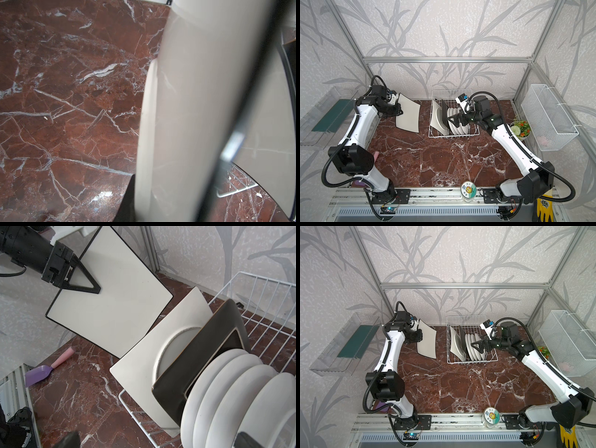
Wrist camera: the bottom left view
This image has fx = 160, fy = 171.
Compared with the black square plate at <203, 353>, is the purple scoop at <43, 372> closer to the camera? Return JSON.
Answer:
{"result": false}
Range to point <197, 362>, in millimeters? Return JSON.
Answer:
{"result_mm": 228}
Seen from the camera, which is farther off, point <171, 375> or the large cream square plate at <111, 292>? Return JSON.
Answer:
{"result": "large cream square plate at <111, 292>"}
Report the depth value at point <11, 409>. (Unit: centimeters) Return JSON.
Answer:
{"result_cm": 54.5}
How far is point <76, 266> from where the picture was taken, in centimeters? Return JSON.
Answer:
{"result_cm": 32.1}
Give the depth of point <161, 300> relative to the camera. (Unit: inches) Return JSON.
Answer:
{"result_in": 16.8}
